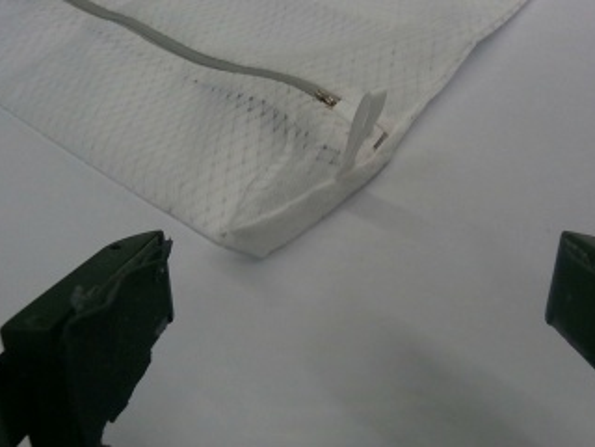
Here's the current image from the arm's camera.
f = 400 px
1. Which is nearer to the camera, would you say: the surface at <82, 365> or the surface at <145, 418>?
the surface at <82, 365>
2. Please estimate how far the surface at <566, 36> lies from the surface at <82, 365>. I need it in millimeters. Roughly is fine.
It comes to 266 mm.
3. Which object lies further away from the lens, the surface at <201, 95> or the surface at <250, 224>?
Looks like the surface at <201, 95>.
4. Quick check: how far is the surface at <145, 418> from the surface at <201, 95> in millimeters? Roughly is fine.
I'd say 150 mm.
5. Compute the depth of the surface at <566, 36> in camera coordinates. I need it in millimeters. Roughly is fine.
Close to 213 mm.
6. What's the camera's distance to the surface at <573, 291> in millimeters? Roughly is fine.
Its depth is about 78 mm.
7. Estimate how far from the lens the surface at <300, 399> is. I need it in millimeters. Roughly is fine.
134 mm.
